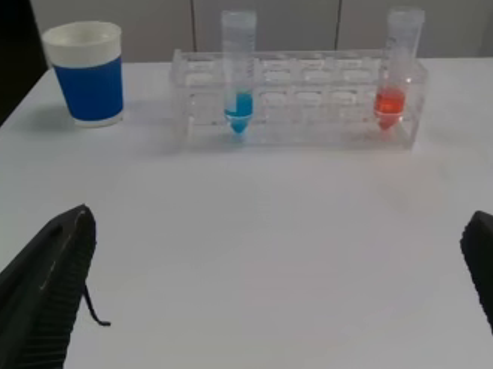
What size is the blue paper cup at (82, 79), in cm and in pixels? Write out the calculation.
Real span ≈ 10.7 cm
Endpoints: (80, 23), (85, 126)
Span in the image = √((85 − 80)² + (126 − 23)²) = 103 px
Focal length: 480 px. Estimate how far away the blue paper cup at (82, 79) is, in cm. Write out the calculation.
Depth = focal length × real span / span in the image = 480 × 10.7 / 103 = 49.9 cm
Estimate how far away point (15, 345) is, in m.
0.078
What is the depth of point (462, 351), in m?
0.294
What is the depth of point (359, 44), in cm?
130.9
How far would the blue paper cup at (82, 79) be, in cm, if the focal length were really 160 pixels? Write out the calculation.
Depth = focal length × real span / span in the image = 160 × 10.7 / 103 = 16.6 cm
